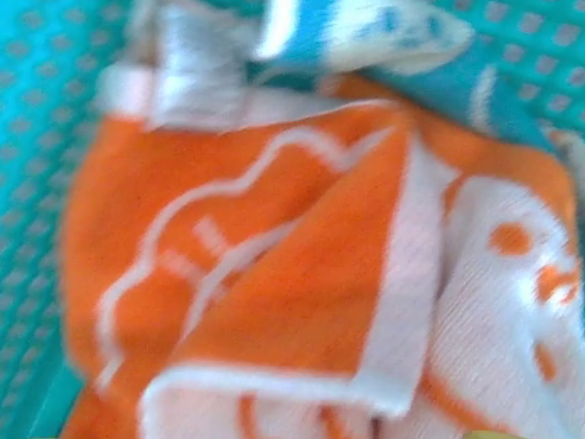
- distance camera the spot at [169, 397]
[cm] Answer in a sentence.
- The estimated depth of the spot at [169, 397] from the camera is 16.9 centimetres.
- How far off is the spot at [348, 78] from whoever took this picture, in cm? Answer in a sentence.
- The estimated depth of the spot at [348, 78] from the camera is 19.4 centimetres.
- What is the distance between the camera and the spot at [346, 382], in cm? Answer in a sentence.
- Relative to the camera, the spot at [346, 382] sits at a depth of 14.9 centimetres.
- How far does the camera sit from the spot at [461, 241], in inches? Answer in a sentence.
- The estimated depth of the spot at [461, 241] from the camera is 6.5 inches.
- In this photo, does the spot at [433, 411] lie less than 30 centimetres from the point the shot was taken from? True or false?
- true
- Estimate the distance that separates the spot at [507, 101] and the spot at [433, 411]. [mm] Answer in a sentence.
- The direct distance between the spot at [507, 101] and the spot at [433, 411] works out to 102 millimetres.
